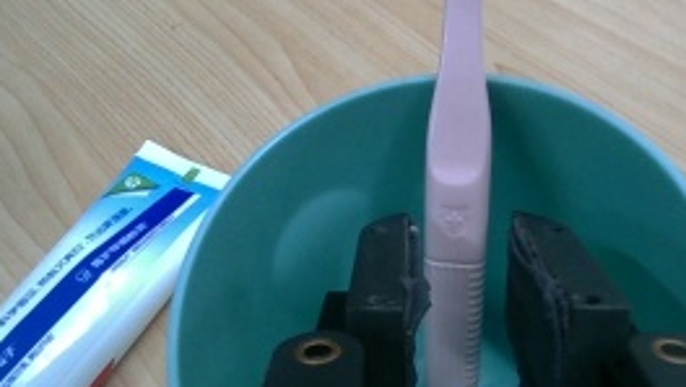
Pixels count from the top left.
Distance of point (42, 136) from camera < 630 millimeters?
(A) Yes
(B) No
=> (A)
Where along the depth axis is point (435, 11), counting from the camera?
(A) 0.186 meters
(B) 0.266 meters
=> (B)
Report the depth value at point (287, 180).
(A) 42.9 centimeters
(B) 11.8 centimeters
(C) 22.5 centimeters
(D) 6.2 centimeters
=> (B)
